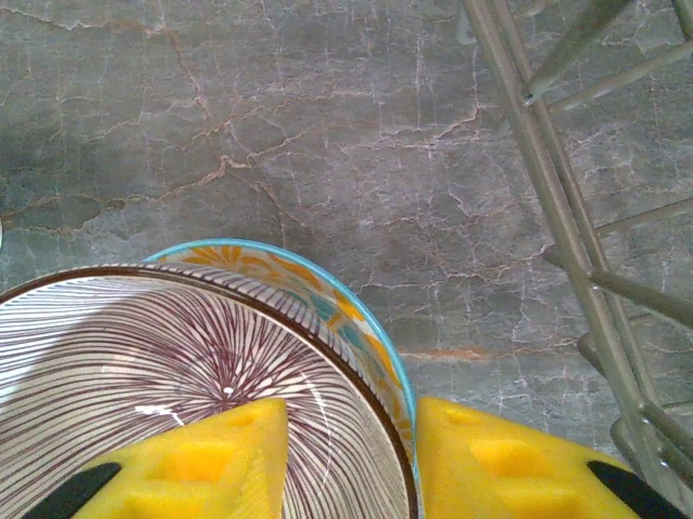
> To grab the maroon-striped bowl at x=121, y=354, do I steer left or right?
In this image, the maroon-striped bowl at x=121, y=354 sits on the gripper's left.
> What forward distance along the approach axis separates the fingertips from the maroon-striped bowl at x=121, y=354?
Along the tool axis, the maroon-striped bowl at x=121, y=354 sits beyond the tool tip by 3.2cm.
